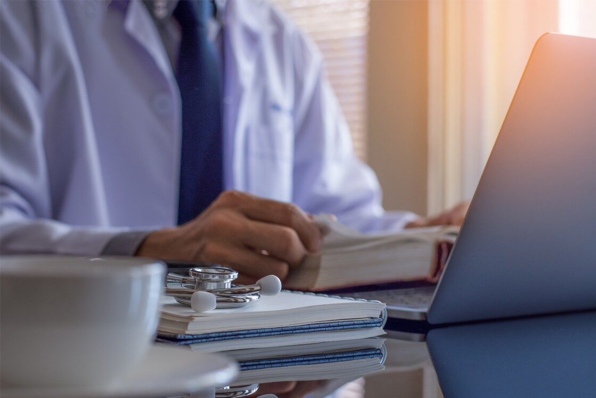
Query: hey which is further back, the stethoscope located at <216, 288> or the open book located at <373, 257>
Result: open book
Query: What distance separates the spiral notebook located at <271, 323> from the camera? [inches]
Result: 24.7
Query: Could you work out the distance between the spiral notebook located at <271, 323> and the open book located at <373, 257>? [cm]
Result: 26.3
